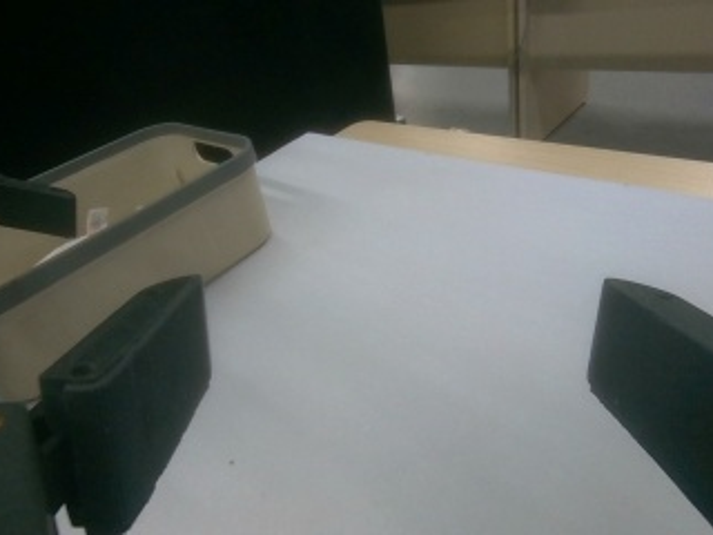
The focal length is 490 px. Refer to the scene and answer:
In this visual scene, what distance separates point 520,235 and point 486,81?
253.0 cm

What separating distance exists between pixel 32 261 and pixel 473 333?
1.392ft

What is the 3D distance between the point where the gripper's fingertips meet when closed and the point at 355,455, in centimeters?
17.0

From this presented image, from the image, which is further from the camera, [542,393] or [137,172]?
[137,172]

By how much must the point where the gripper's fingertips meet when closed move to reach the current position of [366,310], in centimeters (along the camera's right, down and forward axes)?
(-0.1, 2.4, 23.2)

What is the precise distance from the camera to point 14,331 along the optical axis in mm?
304

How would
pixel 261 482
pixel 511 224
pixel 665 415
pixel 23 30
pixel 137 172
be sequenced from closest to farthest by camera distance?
pixel 665 415 < pixel 261 482 < pixel 511 224 < pixel 137 172 < pixel 23 30

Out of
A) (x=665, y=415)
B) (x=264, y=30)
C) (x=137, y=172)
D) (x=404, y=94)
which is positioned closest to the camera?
(x=665, y=415)

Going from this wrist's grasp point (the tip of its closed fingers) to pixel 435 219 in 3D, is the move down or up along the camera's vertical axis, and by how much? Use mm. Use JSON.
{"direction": "up", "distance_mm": 48}

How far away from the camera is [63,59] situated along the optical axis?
902mm

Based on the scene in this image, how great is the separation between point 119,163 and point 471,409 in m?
0.431

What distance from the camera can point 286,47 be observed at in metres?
1.194

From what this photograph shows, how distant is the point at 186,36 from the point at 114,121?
236 millimetres

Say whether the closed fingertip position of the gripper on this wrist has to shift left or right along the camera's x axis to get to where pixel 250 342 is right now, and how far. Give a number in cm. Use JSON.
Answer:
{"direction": "left", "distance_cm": 8.3}

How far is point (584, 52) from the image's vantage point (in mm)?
1539

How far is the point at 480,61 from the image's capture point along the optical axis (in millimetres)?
1771

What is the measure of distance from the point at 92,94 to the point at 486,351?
3.229 feet

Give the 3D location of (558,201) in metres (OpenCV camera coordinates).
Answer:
(0.168, -0.055, 0.403)

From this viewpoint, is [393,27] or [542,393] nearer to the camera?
[542,393]

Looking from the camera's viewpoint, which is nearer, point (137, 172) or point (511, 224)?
point (511, 224)

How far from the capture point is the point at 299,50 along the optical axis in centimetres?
122.1

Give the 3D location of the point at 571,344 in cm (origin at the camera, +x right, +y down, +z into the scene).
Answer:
(12.6, 4.5, 28.4)

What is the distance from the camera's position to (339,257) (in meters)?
0.403

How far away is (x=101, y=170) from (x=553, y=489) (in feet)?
1.587

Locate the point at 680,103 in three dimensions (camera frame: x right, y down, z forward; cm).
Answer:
(133.4, -67.4, 198.3)

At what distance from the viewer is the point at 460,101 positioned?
2.471 m

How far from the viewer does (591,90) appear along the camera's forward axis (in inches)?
88.99
